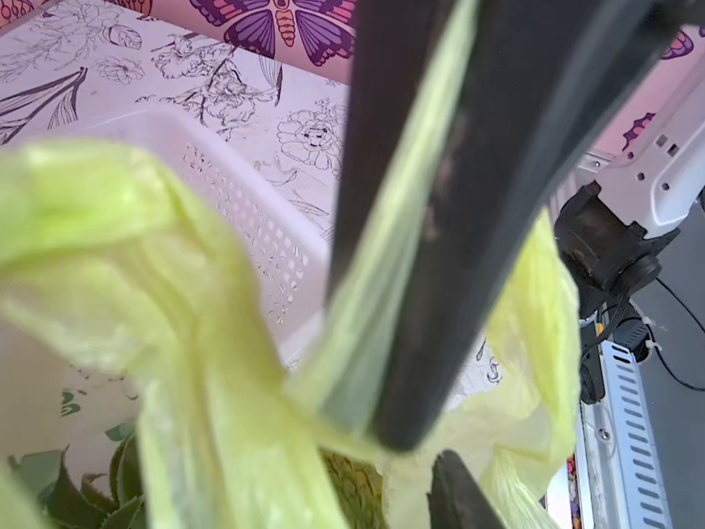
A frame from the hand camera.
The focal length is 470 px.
Prompt: Distance of point (687, 343) relative to point (417, 455)?
A) 247.3 centimetres
B) 147.2 centimetres
C) 87.6 centimetres
D) 52.1 centimetres
Response: D

Prompt: How far does point (609, 495) lie from the point of view of this shot?
A) 41.9 centimetres
B) 23.3 centimetres
C) 75.3 centimetres
Response: A

Prompt: Please report the distance between the lens and point (700, 348).
A) 17.7 centimetres
B) 91.3 centimetres
C) 30.6 centimetres
D) 52.8 centimetres
Response: D

Prompt: how far past point (417, 455) is point (697, 299), depth-wise
A) 69.5 centimetres
B) 183.7 centimetres
C) 42.7 centimetres
D) 113.0 centimetres
Response: C

